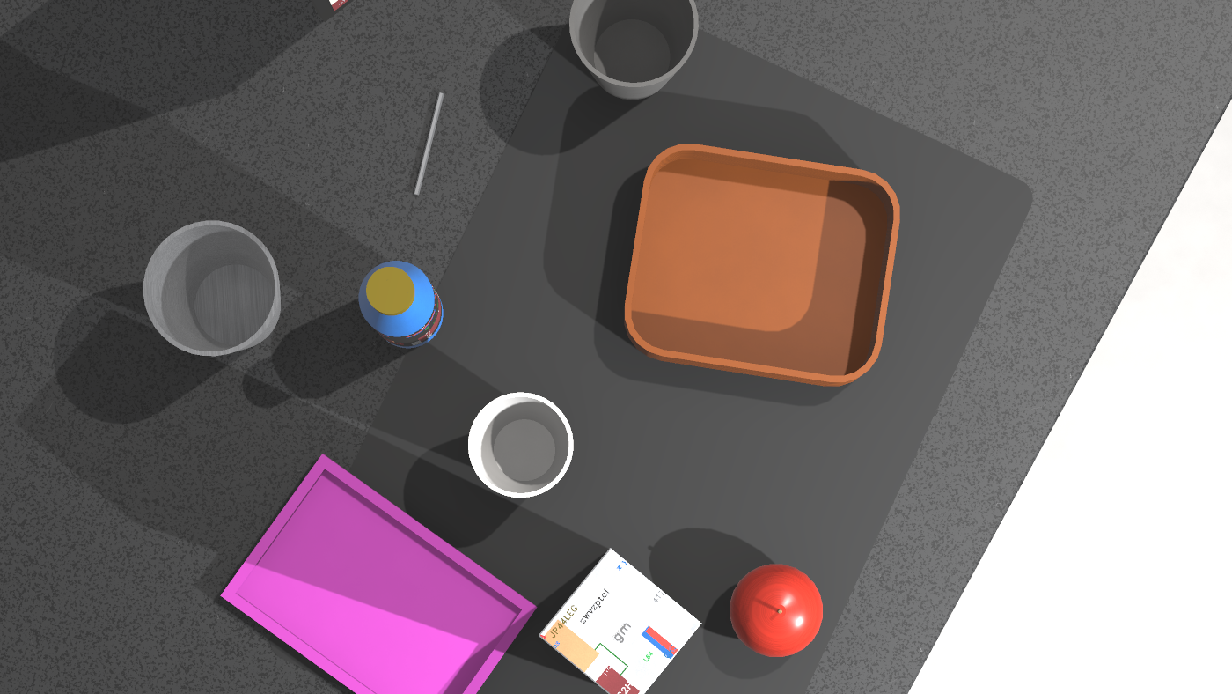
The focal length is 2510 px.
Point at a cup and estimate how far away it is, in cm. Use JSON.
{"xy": [212, 289], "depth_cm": 173.1}
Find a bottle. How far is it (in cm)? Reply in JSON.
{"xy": [400, 304], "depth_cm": 158.4}
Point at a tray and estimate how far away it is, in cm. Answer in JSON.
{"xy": [375, 593], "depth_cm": 171.5}
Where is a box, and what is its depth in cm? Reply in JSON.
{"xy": [619, 627], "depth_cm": 153.7}
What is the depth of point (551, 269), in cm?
173.7
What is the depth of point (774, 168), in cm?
172.8
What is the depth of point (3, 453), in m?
1.725
